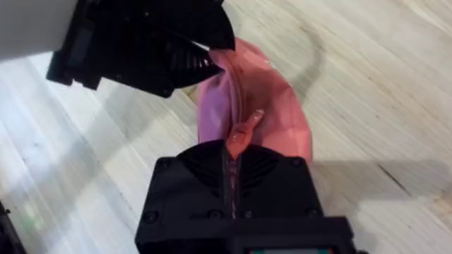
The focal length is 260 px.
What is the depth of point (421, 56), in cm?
25.3
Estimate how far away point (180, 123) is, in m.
0.306
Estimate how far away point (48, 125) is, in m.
0.356
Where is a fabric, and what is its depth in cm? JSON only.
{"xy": [250, 113], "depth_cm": 20.8}
